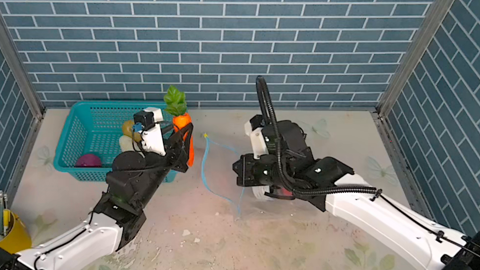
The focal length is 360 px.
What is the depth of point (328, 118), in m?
1.23
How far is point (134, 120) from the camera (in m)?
0.67
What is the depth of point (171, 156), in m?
0.71
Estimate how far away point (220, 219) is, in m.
0.98
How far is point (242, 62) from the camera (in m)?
1.12
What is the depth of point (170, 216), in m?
0.98
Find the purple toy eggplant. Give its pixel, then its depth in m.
(88, 160), 1.024 m
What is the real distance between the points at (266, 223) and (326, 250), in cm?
16.2
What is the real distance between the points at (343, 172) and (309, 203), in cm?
7.7
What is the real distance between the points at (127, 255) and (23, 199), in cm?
34.9
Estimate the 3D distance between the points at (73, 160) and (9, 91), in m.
0.31
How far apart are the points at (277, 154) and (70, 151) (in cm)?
64.8
